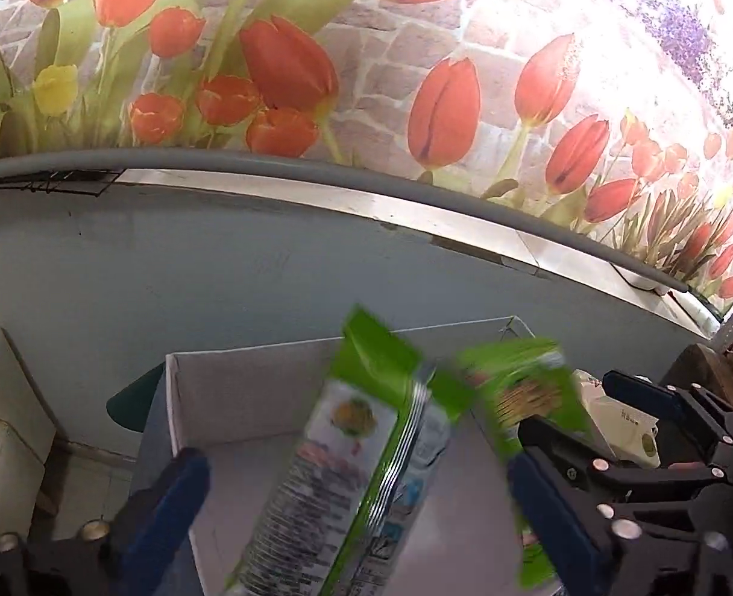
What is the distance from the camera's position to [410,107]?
0.269 m

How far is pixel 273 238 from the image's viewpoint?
0.364 m

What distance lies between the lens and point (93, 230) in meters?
0.325

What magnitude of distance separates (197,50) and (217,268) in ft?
0.760

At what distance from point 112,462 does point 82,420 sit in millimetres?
189

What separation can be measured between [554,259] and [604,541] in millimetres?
446

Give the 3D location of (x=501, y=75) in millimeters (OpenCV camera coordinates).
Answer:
(110, -187, 252)

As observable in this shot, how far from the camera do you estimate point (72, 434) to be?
2.000 ft

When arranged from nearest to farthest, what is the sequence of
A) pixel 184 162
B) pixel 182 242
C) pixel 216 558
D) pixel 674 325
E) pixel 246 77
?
pixel 216 558
pixel 246 77
pixel 184 162
pixel 182 242
pixel 674 325

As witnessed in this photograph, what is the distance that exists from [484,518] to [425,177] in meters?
0.303

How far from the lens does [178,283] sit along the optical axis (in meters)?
0.384

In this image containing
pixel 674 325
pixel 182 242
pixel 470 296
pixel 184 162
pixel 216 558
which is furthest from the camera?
pixel 674 325

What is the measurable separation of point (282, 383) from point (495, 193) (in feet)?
0.845

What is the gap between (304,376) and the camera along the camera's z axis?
0.807 ft

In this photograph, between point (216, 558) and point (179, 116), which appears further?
point (179, 116)

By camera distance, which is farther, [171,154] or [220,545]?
[171,154]

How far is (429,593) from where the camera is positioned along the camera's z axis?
0.209 m

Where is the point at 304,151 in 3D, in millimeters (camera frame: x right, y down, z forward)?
(-49, -120, 282)

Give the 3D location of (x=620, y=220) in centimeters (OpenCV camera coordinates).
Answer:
(30.6, -10.4, 36.6)

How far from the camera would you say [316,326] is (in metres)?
0.440

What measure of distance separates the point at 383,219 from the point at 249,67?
195 millimetres

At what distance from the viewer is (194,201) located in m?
0.329
